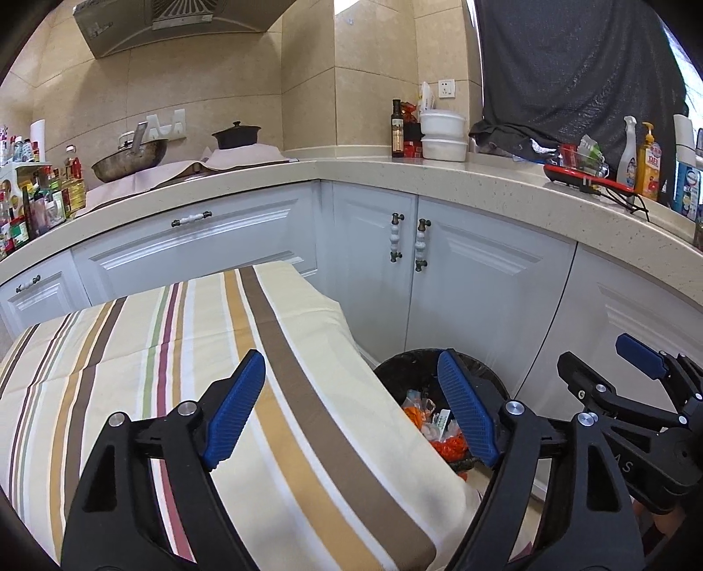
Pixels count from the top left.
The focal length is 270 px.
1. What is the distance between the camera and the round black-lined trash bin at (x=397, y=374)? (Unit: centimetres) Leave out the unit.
53.3
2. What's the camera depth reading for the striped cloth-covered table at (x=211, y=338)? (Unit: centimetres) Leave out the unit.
31.3
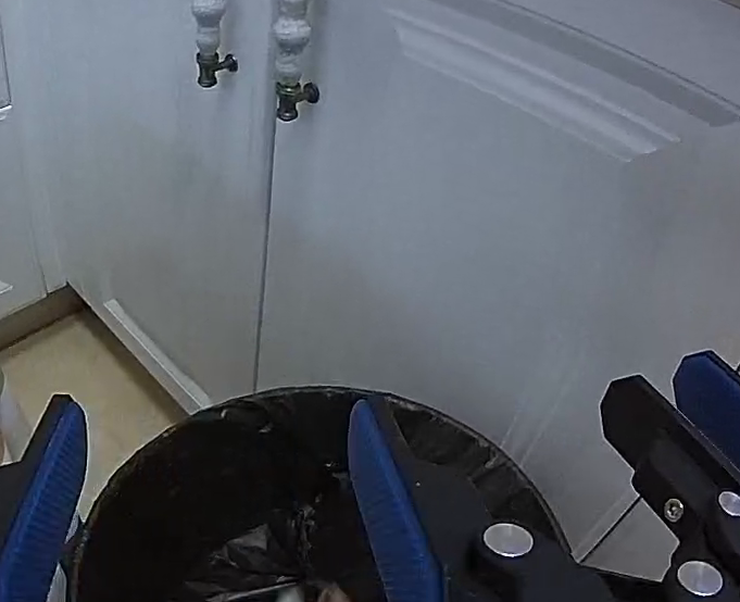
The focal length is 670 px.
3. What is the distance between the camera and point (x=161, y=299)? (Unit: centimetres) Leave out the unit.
70.8
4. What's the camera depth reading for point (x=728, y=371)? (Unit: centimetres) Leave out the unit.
15.9
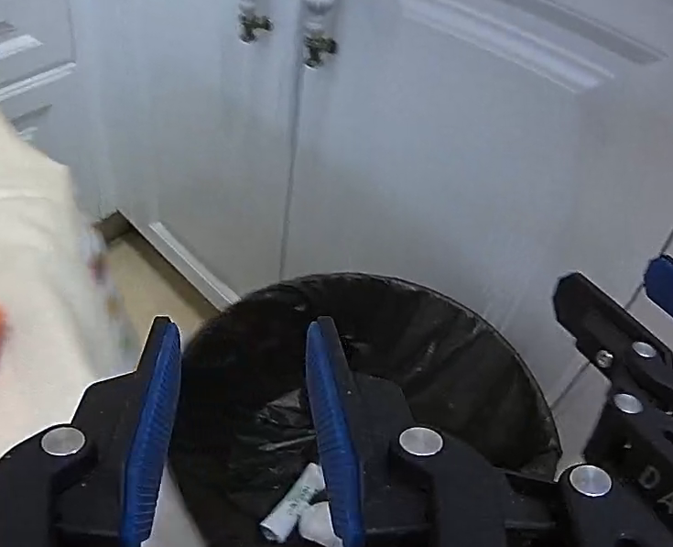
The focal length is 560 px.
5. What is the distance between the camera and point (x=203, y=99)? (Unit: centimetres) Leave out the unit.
59.9
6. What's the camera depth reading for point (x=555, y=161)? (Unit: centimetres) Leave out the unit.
36.5
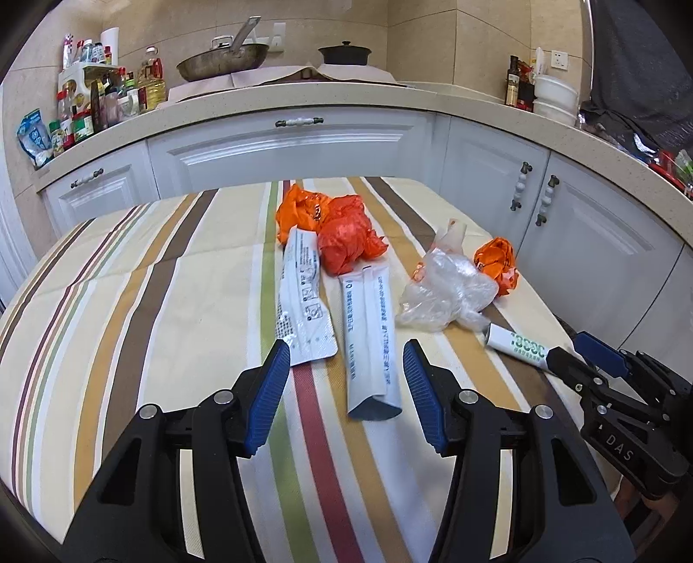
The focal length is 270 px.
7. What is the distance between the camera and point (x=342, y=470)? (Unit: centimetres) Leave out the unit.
11.1
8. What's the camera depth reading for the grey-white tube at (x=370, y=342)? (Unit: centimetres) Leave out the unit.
14.3
